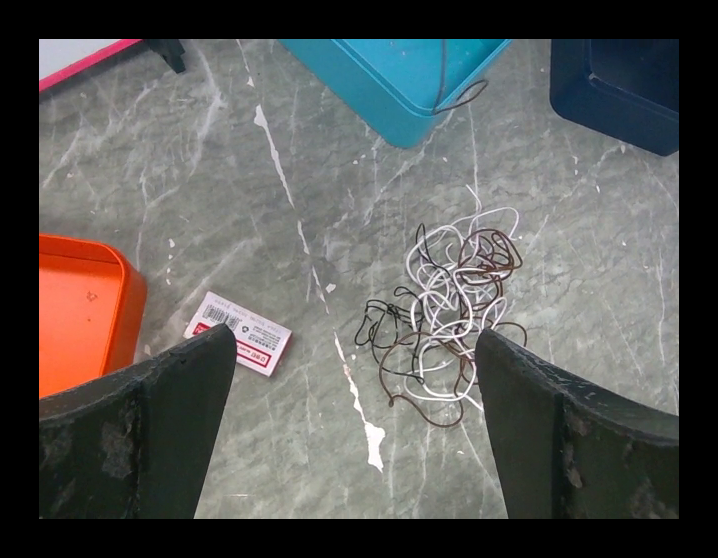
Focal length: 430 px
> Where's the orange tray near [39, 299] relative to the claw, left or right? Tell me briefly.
The orange tray near [39, 299] is positioned to the gripper's left.
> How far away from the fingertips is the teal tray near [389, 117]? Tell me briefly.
The teal tray near [389, 117] sits 29.0 centimeters from the gripper's fingertips.
